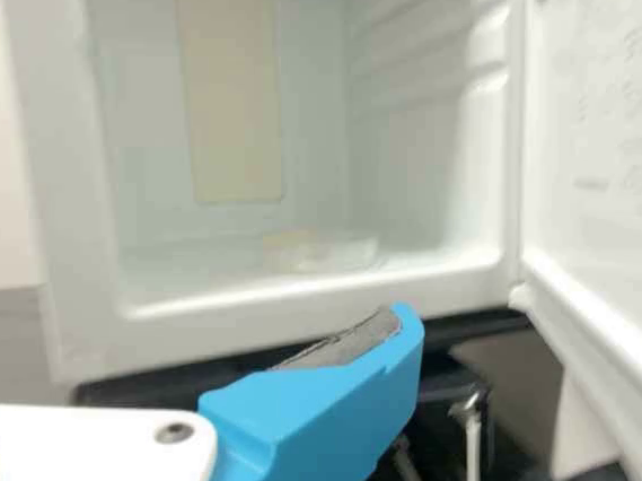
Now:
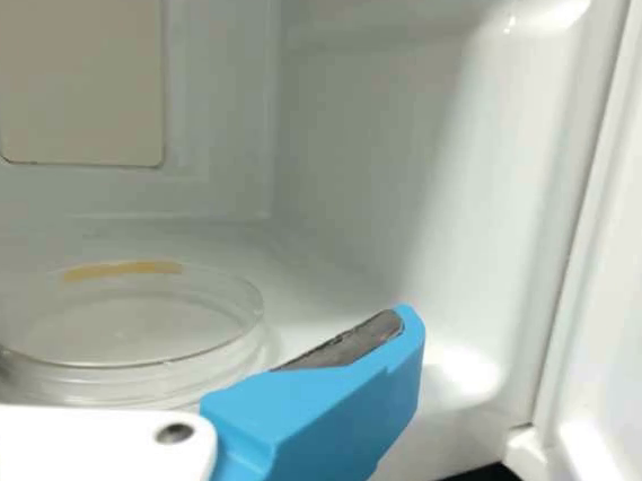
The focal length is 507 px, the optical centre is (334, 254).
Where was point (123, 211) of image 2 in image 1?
[264, 229]
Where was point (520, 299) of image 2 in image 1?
[502, 214]
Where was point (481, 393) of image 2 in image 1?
[491, 263]
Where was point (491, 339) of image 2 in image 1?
[493, 239]
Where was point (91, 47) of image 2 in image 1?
[244, 133]
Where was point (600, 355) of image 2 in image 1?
[541, 229]
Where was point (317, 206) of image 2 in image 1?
[385, 206]
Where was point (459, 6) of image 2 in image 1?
[453, 83]
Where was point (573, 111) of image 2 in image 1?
[509, 122]
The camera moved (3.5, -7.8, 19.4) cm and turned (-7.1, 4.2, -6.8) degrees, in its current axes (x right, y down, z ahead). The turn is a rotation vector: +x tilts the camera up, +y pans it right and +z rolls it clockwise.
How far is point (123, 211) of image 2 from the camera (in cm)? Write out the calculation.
Match in image 1: (264, 229)
Lens distortion: small
Without the rotation = (264, 229) rotated by (7.1, -4.2, 6.8) degrees = (232, 154)
Disparity in x = 232 - 123 = 109 px
Pixels from centre = 232 - 334 = -102 px
Depth = (focal length * move right - pixels from centre * move ahead) / disparity = (507 * 3.5 - (-102) * 19.4) / 109 = (1774.5 - (-1978.8)) / 109 = 3753.3 / 109 = 34.4 cm
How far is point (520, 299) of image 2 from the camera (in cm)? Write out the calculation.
Match in image 1: (502, 214)
Lens distortion: small
Without the rotation = (502, 214) rotated by (7.1, -4.2, 6.8) degrees = (471, 170)
Disparity in y = 170 - 299 = -129 px
Pixels from centre = 170 - 254 = -84 px
Depth = (focal length * move down - pixels from centre * move ahead) / disparity = (507 * (-7.8) - (-84) * 19.4) / (-129) = (-3954.6 - (-1629.6)) / (-129) = -2325 / (-129) = 18.0 cm
